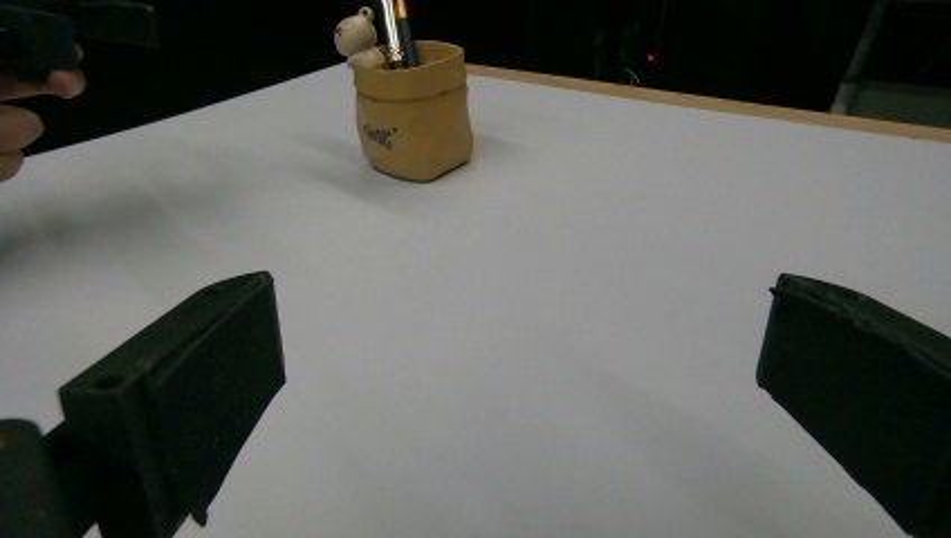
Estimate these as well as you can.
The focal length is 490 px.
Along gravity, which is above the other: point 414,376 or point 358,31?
point 358,31
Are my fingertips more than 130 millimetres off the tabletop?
nope
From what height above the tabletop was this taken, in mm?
about 148 millimetres
